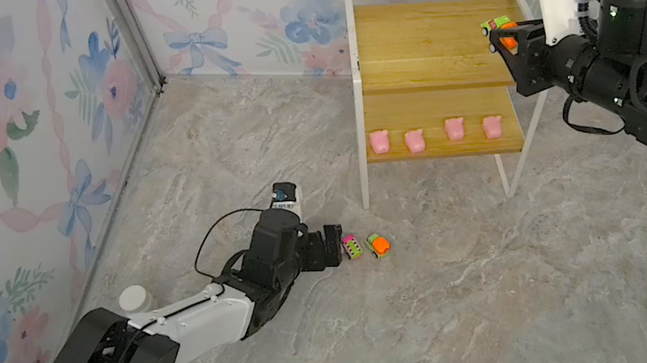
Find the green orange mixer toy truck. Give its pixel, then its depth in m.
(379, 245), 0.933 m
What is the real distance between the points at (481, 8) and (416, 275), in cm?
47.7
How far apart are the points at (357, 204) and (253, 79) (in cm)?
42.8
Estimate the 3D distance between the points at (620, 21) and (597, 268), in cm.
62.4
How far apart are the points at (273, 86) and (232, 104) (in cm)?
10.2
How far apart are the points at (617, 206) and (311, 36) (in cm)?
72.9
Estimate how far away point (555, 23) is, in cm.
53.8
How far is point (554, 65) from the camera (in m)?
0.541
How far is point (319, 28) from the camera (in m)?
1.154
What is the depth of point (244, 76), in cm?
124.9
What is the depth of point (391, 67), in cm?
78.3
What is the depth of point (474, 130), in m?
0.914
